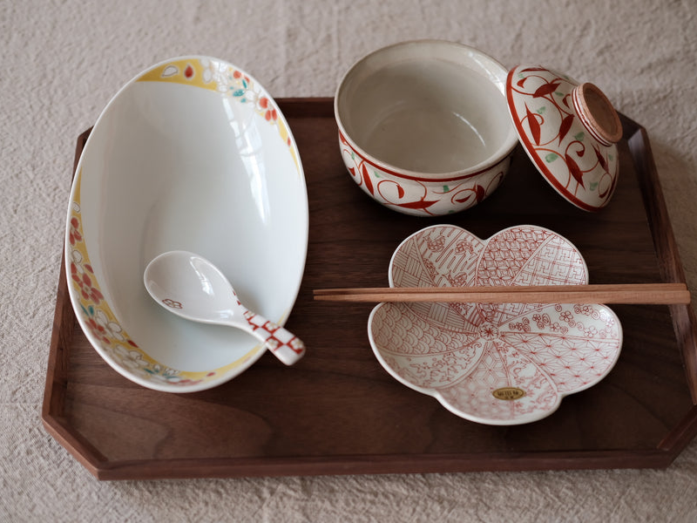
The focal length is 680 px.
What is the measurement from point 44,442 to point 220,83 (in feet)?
1.22

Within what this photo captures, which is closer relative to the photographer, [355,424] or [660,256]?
[355,424]

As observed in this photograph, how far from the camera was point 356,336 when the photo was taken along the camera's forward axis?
58cm

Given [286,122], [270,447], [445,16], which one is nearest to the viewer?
[270,447]

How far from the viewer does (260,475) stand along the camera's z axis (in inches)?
21.2

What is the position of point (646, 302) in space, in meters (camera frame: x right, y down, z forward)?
(0.25, 0.03, 0.57)

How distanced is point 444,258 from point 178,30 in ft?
1.83

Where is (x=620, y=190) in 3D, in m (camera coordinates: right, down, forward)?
(0.27, -0.07, 0.67)

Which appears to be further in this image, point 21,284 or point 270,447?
point 21,284

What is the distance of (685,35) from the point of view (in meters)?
0.92

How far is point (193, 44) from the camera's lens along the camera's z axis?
36.5 inches

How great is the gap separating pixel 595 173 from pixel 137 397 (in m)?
0.43

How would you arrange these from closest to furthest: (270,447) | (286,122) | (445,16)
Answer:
(270,447), (286,122), (445,16)

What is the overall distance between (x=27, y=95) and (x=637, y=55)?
0.79m

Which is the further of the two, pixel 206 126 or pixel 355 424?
pixel 206 126

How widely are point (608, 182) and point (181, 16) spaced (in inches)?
25.0

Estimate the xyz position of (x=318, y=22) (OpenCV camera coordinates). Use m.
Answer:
(-0.04, -0.33, 0.94)

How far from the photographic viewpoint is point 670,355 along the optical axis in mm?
582

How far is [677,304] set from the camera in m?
0.60

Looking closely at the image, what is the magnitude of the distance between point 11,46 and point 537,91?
0.70 meters

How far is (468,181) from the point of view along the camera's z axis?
0.58m

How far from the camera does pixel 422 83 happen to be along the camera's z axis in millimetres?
698

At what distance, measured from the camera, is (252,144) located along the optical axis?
675 millimetres
